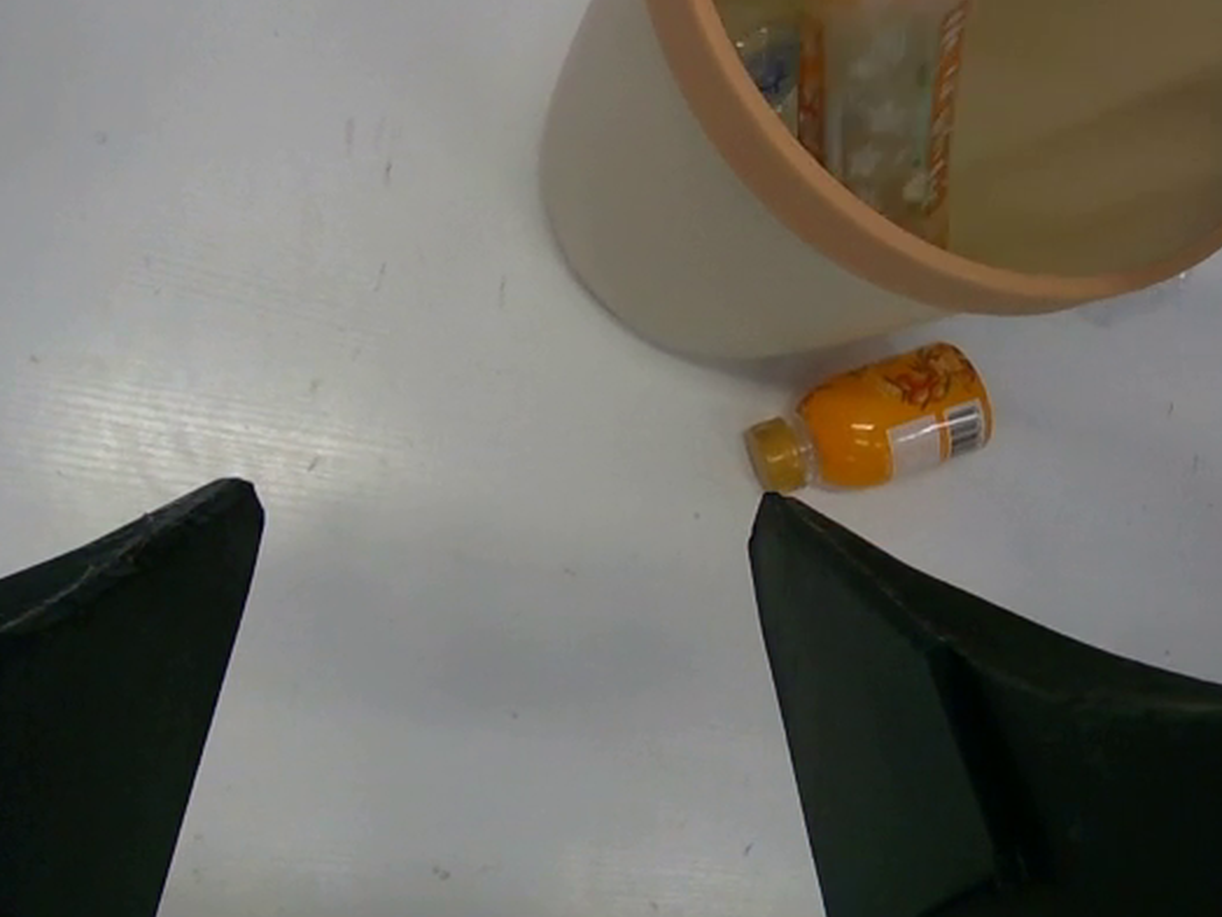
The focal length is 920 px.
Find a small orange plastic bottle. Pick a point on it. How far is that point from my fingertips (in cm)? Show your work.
Where the fingertips would meet: pixel (501, 503), depth: about 14.9 cm
Small orange plastic bottle: pixel (878, 421), depth: about 45.6 cm
Forward = object depth - fingertip depth = 45.6 - 14.9 = 30.7 cm
Right of the fingertips: about 17.5 cm
Down from the fingertips: about -0.7 cm
Total distance = sqrt(forward^2 + right^2 + down^2) = sqrt(30.7^2 + 17.5^2 + (-0.7)^2) = 35.3 cm
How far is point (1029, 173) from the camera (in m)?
0.398
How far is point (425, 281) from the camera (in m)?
0.479
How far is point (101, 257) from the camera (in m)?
0.445
